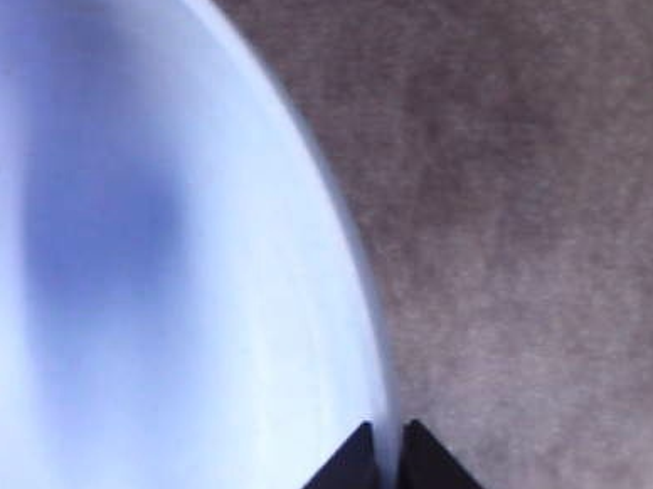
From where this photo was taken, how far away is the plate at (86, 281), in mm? The depth is 187 mm.
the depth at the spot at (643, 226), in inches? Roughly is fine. Around 7 in.
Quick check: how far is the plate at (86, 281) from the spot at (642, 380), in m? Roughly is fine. Just about 0.13 m.
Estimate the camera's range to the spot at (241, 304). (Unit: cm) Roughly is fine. Estimated at 16 cm.
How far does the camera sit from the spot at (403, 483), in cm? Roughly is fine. It's roughly 10 cm from the lens.
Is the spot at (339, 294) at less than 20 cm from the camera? Yes
